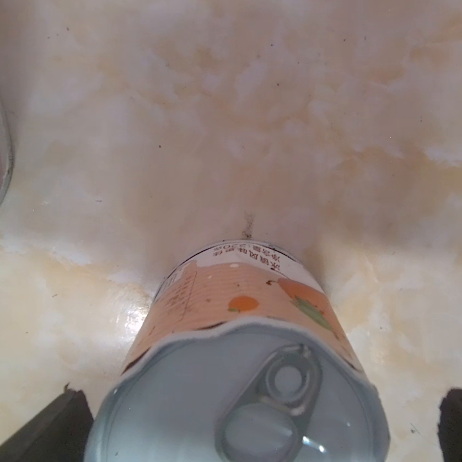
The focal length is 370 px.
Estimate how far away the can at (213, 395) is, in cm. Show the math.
True size ≈ 6.5 cm
Edges: (108, 395), (377, 395)
Size in the image = 377 − 108 = 269 px
Distance from the camera = focal length × true size ÷ size in the image = 370 × 6.5 ÷ 269 = 8.9 cm
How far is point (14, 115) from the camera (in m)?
0.131
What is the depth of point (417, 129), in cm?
14.0
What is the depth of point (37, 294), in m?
0.144
